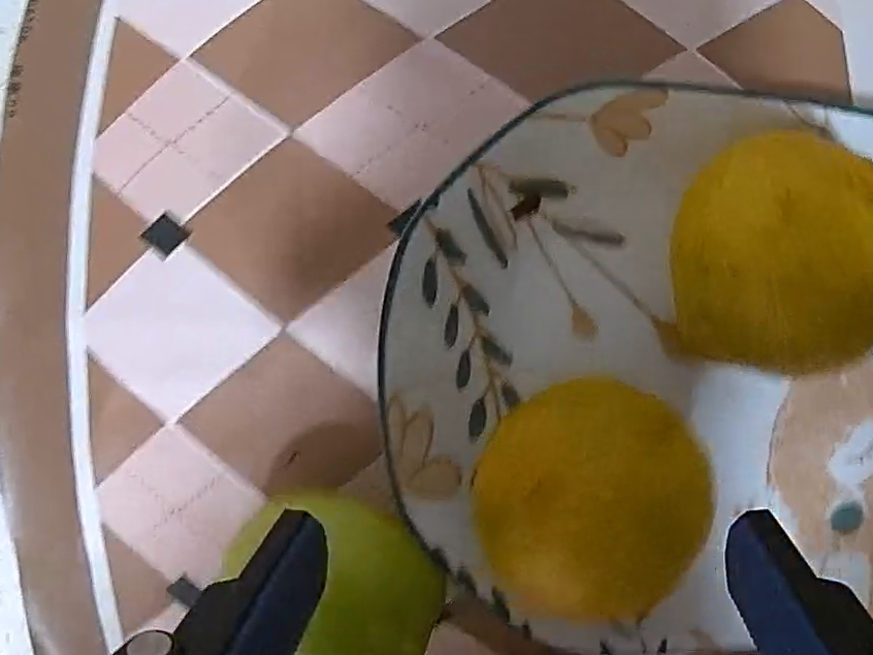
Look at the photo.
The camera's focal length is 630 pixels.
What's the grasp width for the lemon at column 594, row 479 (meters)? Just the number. 0.055
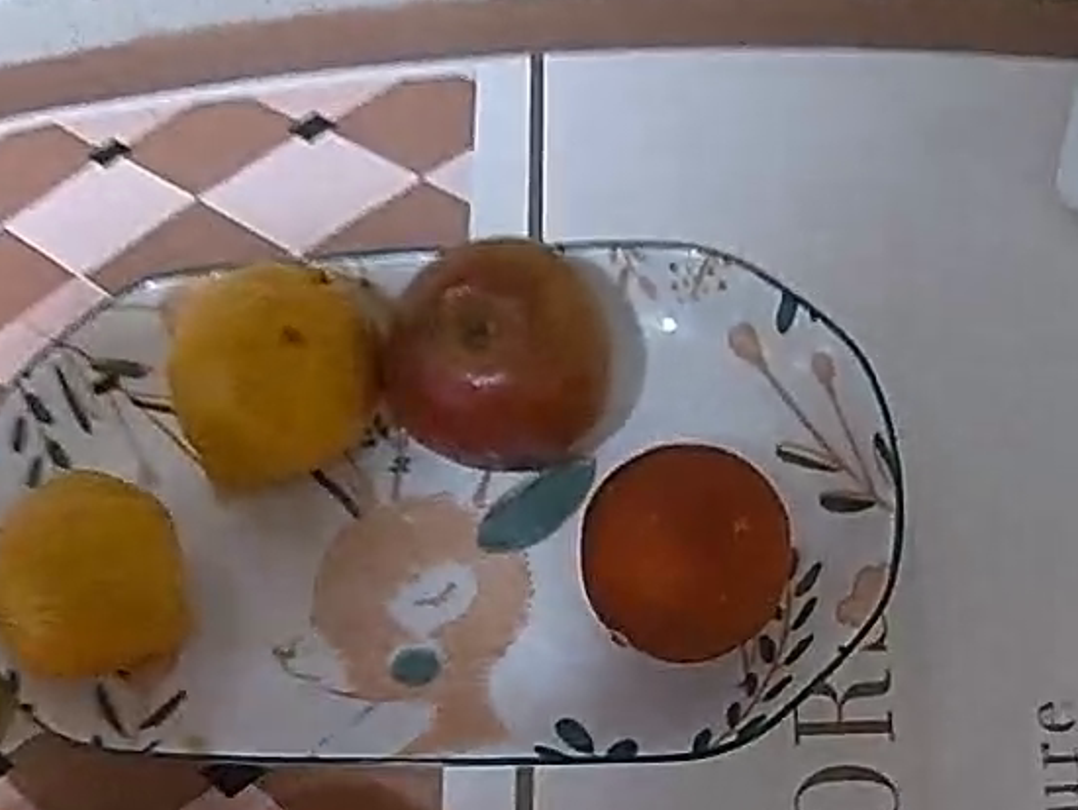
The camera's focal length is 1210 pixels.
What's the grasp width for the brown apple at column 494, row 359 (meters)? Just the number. 0.060
